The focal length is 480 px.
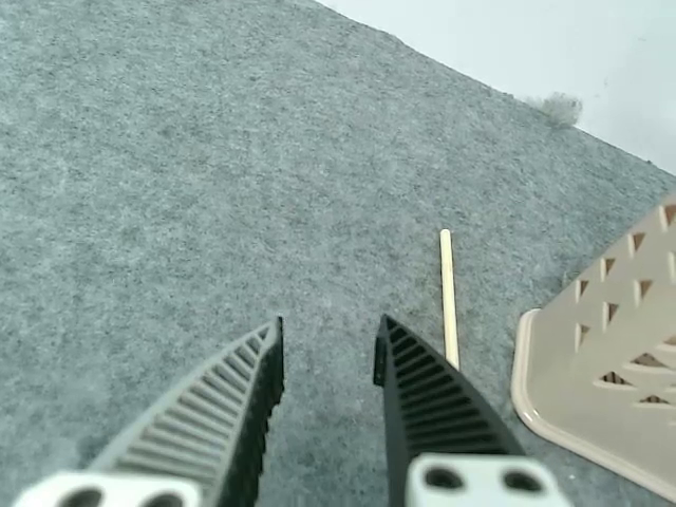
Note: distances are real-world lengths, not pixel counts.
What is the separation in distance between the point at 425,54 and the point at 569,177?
0.152 metres

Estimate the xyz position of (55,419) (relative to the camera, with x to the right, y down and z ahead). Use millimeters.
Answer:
(-102, 60, 174)

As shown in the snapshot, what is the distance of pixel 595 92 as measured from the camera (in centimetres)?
36.5

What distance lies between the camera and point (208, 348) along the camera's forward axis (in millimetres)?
204

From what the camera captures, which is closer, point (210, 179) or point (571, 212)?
point (210, 179)

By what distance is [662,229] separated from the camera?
0.174 m

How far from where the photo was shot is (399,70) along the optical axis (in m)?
0.369

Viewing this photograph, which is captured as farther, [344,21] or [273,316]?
[344,21]

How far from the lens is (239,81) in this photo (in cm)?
31.2

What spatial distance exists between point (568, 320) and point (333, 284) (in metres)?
0.108

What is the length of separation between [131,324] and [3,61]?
186 mm

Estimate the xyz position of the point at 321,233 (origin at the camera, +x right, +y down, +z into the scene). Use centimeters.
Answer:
(-0.8, -1.1, 25.6)

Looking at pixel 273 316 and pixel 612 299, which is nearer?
pixel 612 299

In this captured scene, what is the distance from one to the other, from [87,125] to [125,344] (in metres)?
0.133

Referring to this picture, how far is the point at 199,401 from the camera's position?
0.310ft

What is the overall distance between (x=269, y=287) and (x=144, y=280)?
56 millimetres

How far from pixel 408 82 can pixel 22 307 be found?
11.41 inches

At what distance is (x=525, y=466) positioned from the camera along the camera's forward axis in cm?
7.2

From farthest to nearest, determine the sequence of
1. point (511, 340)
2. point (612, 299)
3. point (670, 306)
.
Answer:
point (511, 340) → point (612, 299) → point (670, 306)

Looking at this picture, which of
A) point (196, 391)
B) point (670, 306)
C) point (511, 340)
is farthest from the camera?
point (511, 340)

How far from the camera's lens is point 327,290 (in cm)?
23.6

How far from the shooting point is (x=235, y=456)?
0.083 metres

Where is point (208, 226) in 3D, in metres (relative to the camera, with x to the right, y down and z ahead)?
(-0.064, -0.014, 0.240)
